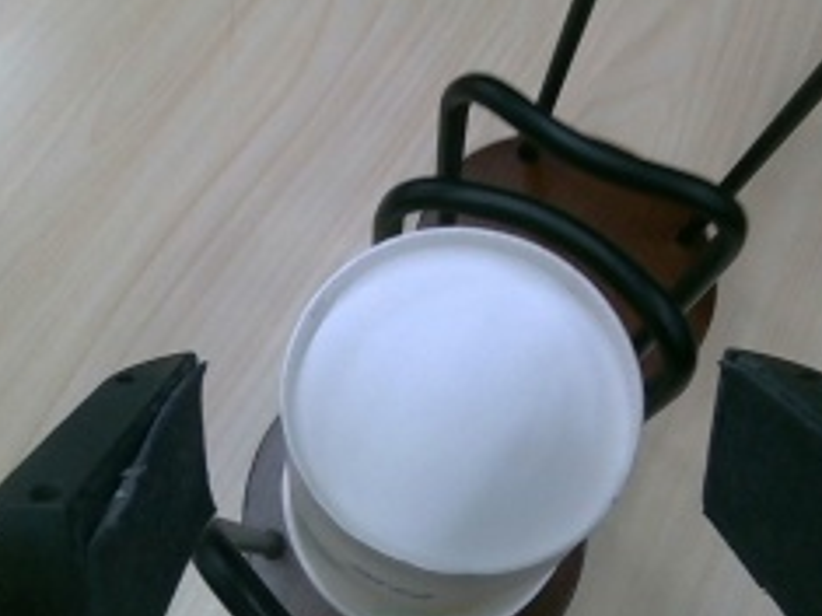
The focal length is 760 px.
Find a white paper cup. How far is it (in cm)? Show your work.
Location: (463, 376)
Endpoints: (288, 435), (634, 435)
Span in pixels = 634 - 288 = 346 px
True span ≈ 5.3 cm
Distance from the camera = focal length · true span / span in pixels = 760 · 5.3 / 346 = 11.6 cm
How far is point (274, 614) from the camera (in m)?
0.111
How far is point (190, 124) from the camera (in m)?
0.297
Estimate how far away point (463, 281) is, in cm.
12.2
